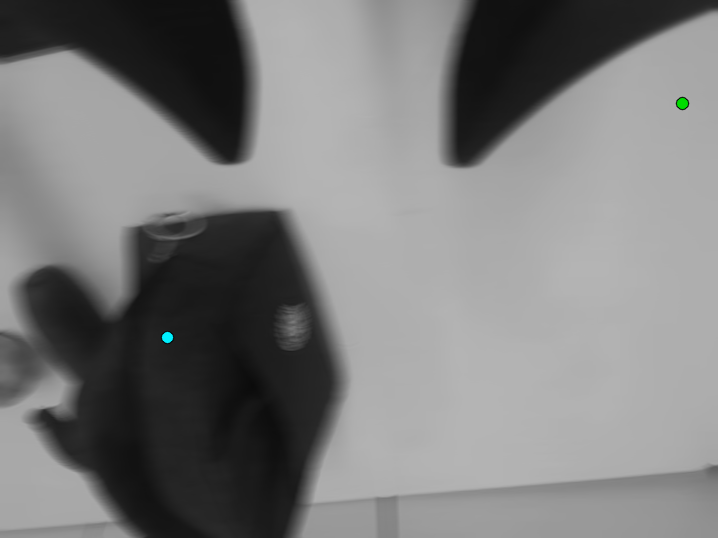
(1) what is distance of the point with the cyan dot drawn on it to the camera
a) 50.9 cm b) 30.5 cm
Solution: b)
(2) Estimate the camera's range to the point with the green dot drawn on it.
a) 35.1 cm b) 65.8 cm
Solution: a)
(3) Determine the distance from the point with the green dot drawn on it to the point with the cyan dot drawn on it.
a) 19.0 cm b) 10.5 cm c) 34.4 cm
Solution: c)
